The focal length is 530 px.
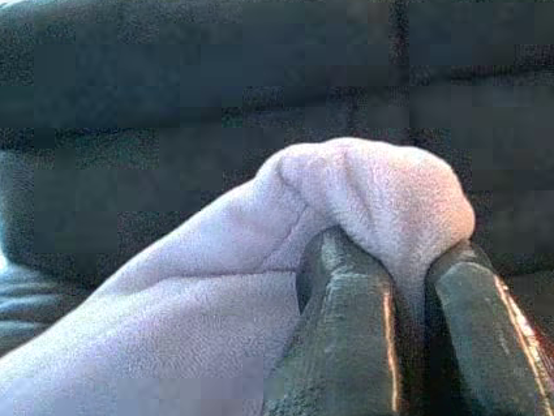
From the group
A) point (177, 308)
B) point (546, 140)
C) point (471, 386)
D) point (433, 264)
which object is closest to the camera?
point (471, 386)

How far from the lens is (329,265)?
0.251 feet

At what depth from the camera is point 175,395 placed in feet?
0.29

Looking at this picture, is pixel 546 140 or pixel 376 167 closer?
pixel 376 167

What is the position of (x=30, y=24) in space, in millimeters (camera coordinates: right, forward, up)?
(-365, 832, 273)

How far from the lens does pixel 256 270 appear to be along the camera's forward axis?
109 mm

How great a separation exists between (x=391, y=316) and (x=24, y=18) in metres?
0.92

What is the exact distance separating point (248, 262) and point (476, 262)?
48 millimetres

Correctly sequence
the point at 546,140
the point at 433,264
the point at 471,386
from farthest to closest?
the point at 546,140 > the point at 433,264 > the point at 471,386

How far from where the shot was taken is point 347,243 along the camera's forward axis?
0.274 feet

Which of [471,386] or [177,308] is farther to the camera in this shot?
[177,308]

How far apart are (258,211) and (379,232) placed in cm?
3.2

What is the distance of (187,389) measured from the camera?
8.8cm

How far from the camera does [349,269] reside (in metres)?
0.07

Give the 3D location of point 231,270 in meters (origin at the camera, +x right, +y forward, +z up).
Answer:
(-0.009, 0.108, -0.013)

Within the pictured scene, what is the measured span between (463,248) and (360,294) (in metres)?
0.02

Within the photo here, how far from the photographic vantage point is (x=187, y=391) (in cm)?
8.8

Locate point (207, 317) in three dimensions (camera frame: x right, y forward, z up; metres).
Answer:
(-0.013, 0.100, -0.021)

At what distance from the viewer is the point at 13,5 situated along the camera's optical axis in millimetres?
851

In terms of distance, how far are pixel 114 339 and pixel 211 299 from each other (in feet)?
0.06

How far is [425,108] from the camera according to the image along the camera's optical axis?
0.82 meters

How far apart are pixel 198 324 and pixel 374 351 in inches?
1.94

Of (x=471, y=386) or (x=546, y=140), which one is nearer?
(x=471, y=386)
